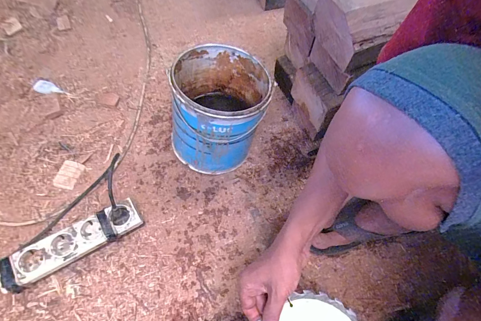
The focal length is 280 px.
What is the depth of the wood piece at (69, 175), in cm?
62.9
